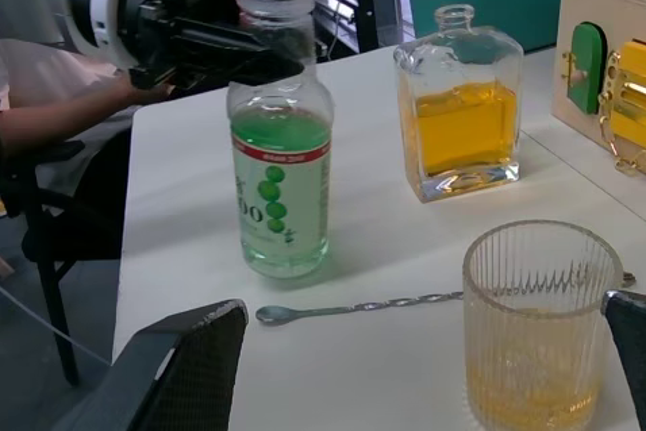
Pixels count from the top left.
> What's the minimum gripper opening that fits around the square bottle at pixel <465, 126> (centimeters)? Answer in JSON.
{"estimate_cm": 9.5}
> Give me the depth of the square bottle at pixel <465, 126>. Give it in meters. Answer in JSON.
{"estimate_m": 0.420}
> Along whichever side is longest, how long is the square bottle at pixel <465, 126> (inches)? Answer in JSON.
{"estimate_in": 5.8}
